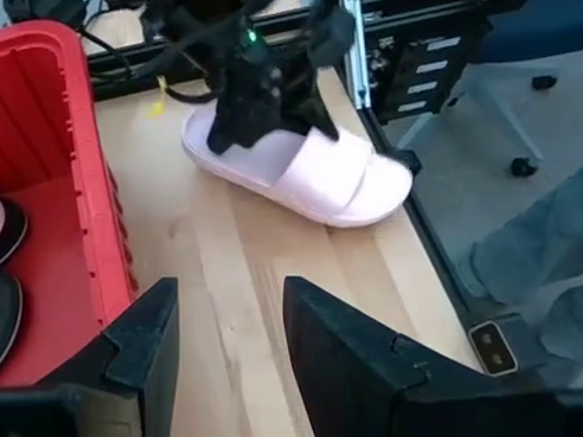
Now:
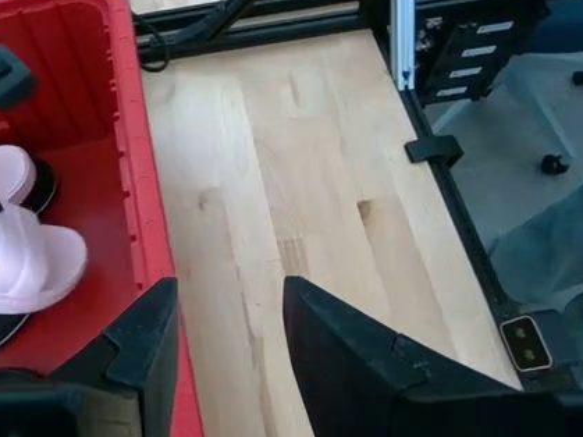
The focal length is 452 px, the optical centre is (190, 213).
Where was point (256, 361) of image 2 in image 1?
[234, 386]
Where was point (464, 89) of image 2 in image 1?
[423, 104]
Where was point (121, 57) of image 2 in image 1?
[75, 99]
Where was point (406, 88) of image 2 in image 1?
[364, 107]
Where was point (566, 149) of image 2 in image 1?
[533, 152]
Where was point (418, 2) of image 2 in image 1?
[368, 24]
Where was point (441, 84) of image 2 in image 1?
[400, 100]
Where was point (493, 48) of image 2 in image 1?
[445, 63]
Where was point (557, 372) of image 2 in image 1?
[525, 375]
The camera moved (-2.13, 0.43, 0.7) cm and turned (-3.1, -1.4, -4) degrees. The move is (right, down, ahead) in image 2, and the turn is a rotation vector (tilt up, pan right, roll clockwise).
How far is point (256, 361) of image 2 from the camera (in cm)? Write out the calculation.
In image 1: (234, 386)
Lens distortion: small
Corrected for the turn = (234, 386) rotated by (3.1, 1.4, 4) degrees = (233, 362)
Disparity in x = 233 - 256 = -23 px
Pixels from centre = 233 - 190 = 43 px
Depth = (focal length * move right - pixels from centre * move ahead) / disparity = (452 * (-2.13) - 43 * 0.7) / (-23) = (-962.76 - 30.1) / (-23) = -992.86 / (-23) = 43.2 cm
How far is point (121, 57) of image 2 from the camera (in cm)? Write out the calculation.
In image 1: (75, 99)
Lens distortion: small
Corrected for the turn = (75, 99) rotated by (3.1, 1.4, 4) degrees = (94, 66)
Disparity in x = 94 - 121 = -27 px
Pixels from centre = 94 - 190 = -96 px
Depth = (focal length * move right - pixels from centre * move ahead) / disparity = (452 * (-2.13) - (-96) * 0.7) / (-27) = (-962.76 - (-67.2)) / (-27) = -895.56 / (-27) = 33.2 cm
